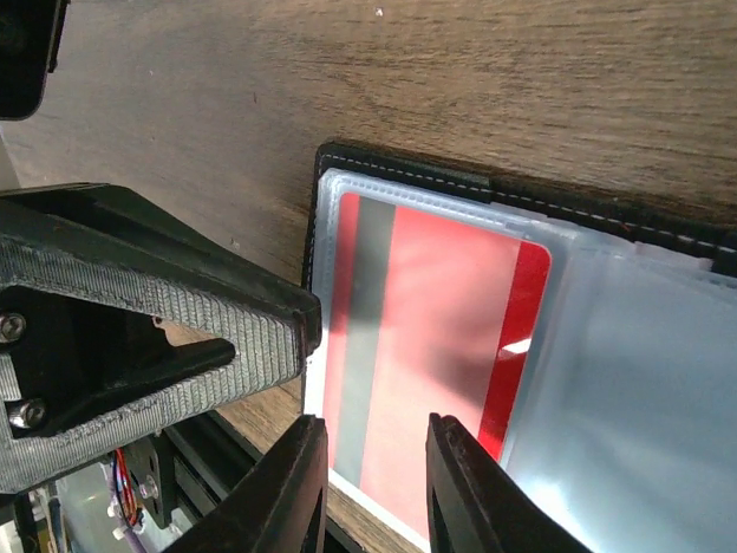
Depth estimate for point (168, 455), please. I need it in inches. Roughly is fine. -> 11 in.
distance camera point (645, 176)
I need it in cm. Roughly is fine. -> 8 cm.
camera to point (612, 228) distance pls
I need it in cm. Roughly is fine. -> 8 cm.
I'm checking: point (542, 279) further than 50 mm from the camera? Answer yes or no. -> Yes.
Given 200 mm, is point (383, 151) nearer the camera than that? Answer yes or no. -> Yes.
